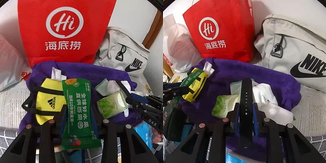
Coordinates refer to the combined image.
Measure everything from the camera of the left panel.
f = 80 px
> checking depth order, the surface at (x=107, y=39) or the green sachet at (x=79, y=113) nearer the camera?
the green sachet at (x=79, y=113)
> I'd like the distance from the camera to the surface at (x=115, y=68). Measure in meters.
about 0.281m
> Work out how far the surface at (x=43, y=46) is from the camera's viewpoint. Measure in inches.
about 6.8in
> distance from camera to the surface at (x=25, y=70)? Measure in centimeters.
about 21.1cm
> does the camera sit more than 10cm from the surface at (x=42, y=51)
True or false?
true
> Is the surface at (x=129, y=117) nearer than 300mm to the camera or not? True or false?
true
